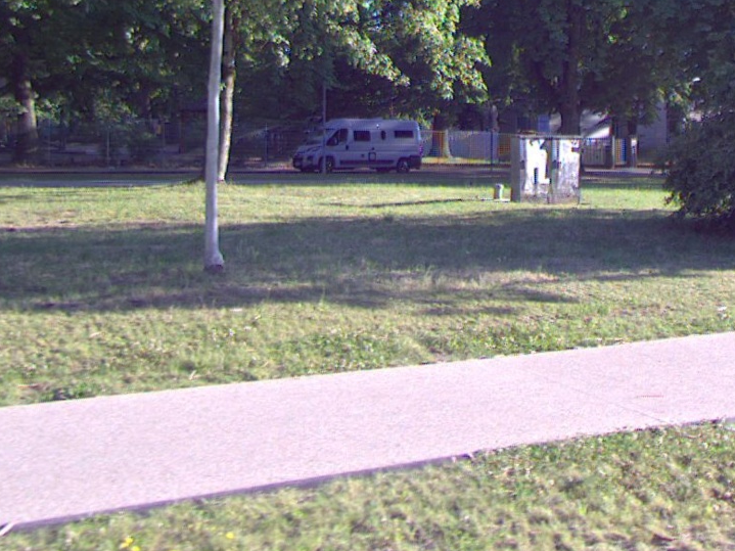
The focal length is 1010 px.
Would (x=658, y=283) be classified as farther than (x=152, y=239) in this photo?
No

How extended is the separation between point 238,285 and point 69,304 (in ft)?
4.05

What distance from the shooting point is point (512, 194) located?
18566 mm

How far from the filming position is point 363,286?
7.93 m

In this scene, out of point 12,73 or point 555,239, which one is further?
point 12,73

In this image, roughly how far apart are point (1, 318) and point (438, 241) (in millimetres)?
5558

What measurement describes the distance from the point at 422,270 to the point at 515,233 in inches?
152

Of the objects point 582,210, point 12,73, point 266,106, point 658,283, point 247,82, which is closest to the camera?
point 658,283

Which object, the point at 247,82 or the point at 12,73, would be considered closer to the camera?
the point at 12,73

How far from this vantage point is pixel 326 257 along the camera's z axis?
31.1ft

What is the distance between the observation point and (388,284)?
26.7 feet

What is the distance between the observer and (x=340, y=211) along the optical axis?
1526 centimetres

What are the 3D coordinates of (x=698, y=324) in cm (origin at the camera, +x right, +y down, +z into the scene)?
(258, 36, 781)

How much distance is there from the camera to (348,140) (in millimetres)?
45185

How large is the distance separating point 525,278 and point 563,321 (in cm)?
103

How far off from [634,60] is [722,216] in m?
24.3

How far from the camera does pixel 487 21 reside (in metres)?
36.4

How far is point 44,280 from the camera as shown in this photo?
7806mm

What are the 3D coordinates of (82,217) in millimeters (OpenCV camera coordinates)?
(-3830, -769, 13746)

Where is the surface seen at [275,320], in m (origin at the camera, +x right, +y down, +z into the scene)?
(-0.62, 0.28, 6.96)

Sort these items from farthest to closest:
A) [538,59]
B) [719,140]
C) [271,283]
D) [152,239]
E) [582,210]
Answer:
[538,59], [582,210], [719,140], [152,239], [271,283]

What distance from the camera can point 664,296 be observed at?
334 inches

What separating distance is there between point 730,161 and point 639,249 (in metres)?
3.04
